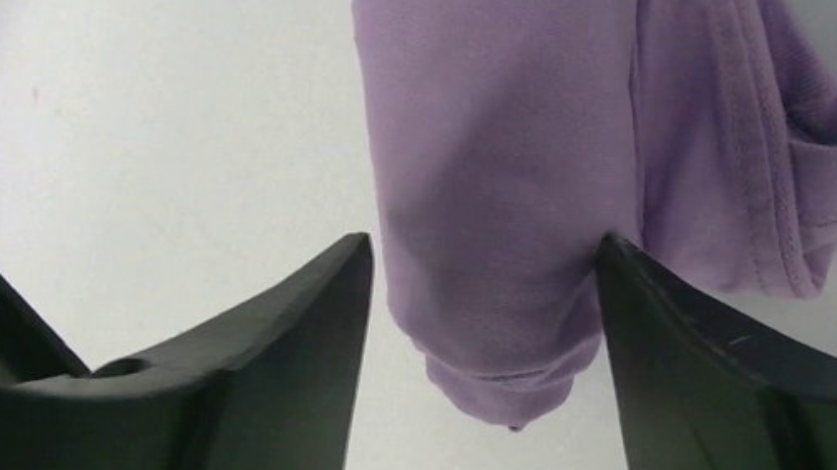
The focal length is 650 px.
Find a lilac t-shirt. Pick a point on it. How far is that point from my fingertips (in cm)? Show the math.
Where the fingertips would meet: pixel (475, 238), depth ~ 14.9 cm
Lilac t-shirt: pixel (590, 65), depth ~ 13.7 cm
Ahead = object depth - fingertip depth = 13.7 - 14.9 = -1.2 cm
Right of the fingertips ~ 2.4 cm
Down from the fingertips ~ -3.8 cm
Distance = sqrt(ahead**2 + right**2 + down**2) = sqrt((-1.2)**2 + 2.4**2 + (-3.8)**2) = 4.7 cm
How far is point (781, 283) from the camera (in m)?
0.15
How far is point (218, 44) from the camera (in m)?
0.24
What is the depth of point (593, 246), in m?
0.14
